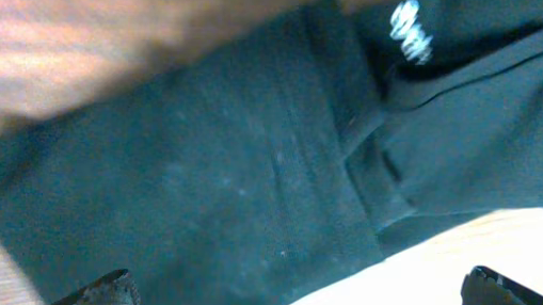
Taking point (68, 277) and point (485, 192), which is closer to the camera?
point (68, 277)

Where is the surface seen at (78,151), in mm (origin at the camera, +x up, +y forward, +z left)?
(0, 203, 108)

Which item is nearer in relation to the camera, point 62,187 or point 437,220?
point 62,187

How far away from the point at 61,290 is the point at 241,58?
175mm

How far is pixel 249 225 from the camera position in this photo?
221 mm

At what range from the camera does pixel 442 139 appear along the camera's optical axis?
224 millimetres

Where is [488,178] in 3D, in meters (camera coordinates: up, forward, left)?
(-0.019, 0.234, -0.155)

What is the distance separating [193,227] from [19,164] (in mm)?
100

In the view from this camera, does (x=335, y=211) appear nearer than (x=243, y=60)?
No

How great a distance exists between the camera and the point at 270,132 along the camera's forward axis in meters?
0.213

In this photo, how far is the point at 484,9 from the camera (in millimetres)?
206

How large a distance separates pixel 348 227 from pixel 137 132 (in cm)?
14.3

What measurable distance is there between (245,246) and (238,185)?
41mm

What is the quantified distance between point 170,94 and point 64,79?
55mm

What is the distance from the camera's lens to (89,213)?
20.9cm

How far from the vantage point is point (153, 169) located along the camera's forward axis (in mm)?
209

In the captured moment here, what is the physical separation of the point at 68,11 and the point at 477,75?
0.782 feet

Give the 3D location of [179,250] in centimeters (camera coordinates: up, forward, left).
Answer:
(-6.1, 21.8, 5.7)

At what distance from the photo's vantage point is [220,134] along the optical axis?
0.689 feet

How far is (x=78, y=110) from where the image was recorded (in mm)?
200

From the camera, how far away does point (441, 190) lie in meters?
0.231
